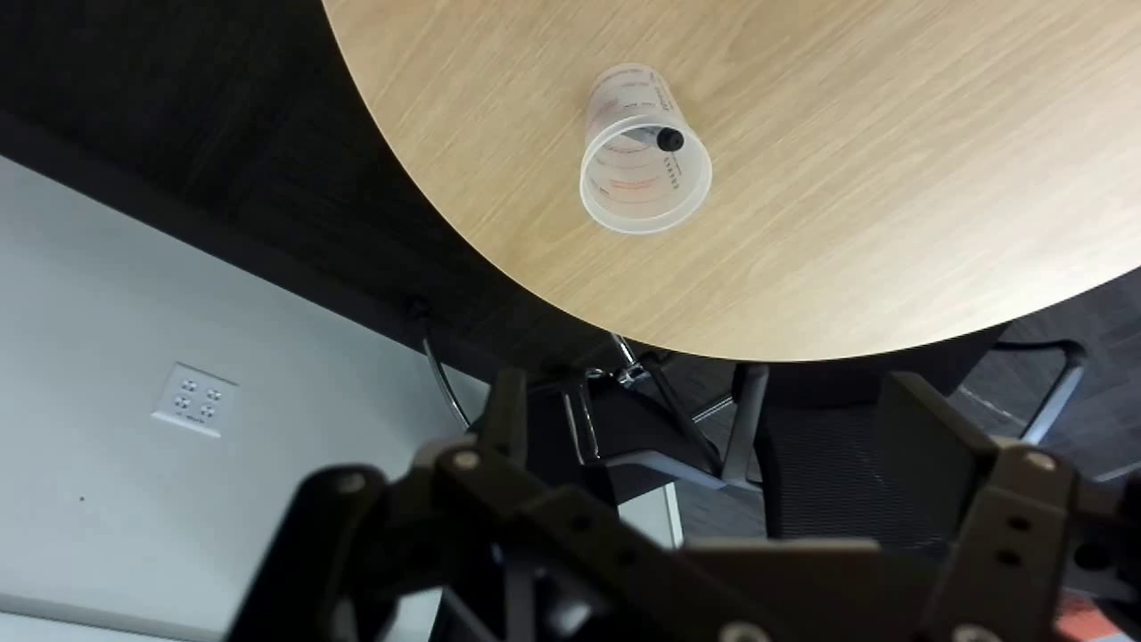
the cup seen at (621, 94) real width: 8.1 centimetres
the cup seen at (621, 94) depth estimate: 46.1 centimetres
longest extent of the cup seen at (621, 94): 12.6 centimetres
